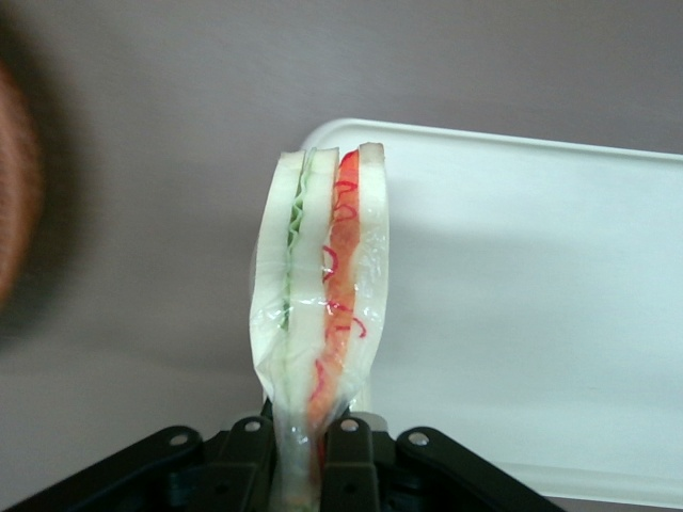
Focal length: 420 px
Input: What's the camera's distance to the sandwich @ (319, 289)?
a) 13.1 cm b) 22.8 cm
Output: a)
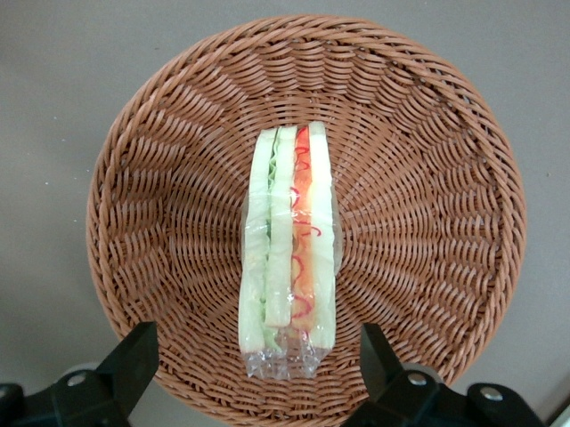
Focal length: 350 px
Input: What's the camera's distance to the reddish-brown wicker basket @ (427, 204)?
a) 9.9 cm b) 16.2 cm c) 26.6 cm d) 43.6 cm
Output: c)
